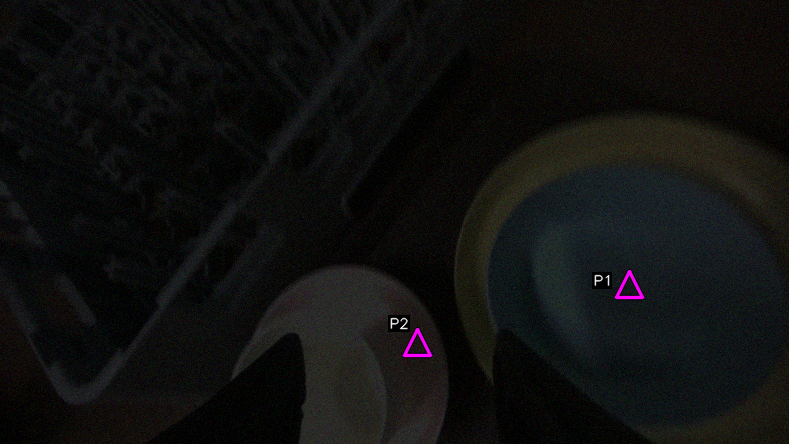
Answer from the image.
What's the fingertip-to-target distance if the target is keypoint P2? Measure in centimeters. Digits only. 12.3
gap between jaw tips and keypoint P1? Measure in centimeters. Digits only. 18.2
